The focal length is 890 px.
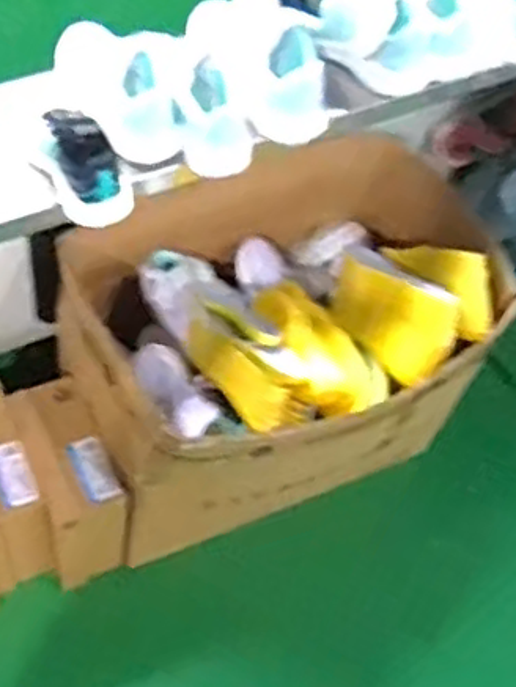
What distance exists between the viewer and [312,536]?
1.683 m

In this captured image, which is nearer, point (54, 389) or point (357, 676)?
point (54, 389)

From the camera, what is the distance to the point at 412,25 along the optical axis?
123.9 centimetres

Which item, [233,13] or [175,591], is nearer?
[233,13]

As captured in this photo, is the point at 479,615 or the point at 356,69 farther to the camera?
the point at 479,615

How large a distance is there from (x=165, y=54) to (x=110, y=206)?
213 millimetres

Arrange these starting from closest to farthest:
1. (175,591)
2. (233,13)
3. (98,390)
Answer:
(233,13)
(98,390)
(175,591)

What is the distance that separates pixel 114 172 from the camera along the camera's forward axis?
3.433 ft

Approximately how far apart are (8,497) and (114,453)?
176mm

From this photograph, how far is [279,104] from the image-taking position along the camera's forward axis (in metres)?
1.143

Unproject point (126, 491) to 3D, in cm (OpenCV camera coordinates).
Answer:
(-20.6, 23.1, 138.3)

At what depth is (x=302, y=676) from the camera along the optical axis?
1595 millimetres

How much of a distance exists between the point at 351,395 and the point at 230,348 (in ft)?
0.620

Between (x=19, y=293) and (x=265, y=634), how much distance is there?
29.32 inches

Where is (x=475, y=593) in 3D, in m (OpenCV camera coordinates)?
(0.392, 0.454, 1.675)

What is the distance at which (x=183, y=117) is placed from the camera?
44.26 inches

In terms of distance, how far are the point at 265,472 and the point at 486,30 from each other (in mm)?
719

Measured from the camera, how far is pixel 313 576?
1.661m

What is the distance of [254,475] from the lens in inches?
53.63

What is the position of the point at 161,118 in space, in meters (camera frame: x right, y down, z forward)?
(-0.124, -0.286, 1.129)

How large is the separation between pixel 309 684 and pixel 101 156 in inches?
40.49

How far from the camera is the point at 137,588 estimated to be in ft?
5.161

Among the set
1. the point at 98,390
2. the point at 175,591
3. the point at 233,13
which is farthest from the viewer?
the point at 175,591
